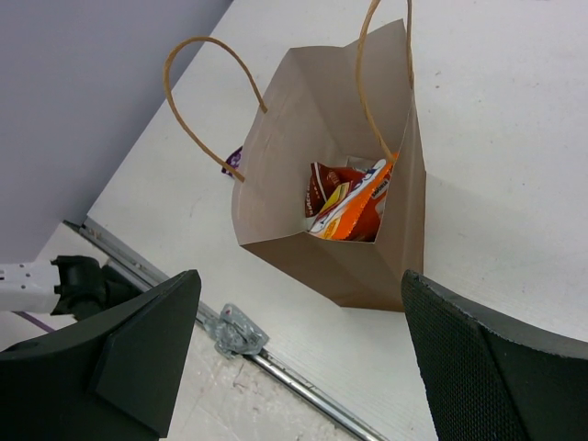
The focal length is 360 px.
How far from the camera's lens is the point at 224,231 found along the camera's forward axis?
628mm

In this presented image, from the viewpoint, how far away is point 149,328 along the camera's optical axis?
0.100 m

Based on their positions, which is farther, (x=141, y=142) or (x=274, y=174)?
(x=141, y=142)

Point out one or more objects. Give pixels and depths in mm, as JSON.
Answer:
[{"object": "red packet", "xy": [322, 184], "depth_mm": 397}, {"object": "orange packet", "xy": [354, 211], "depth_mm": 297}]

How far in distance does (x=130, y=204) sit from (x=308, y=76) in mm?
538

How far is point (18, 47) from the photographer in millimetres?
624

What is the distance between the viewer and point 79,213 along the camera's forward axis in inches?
32.38

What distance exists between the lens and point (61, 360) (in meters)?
0.064

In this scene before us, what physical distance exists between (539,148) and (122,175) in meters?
0.777

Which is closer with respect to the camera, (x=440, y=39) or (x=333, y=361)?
(x=333, y=361)

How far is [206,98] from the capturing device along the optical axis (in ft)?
2.538

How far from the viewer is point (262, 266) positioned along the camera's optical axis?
1.892 feet

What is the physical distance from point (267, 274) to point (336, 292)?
0.590 feet

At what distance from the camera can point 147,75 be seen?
0.826 m

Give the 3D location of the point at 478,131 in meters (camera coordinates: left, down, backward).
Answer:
(-0.260, -0.139, -0.529)

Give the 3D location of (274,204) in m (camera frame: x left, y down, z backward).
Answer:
(0.027, -0.022, -0.365)

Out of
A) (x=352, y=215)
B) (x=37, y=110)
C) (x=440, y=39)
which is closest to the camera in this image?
(x=352, y=215)

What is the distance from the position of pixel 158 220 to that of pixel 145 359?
2.113ft
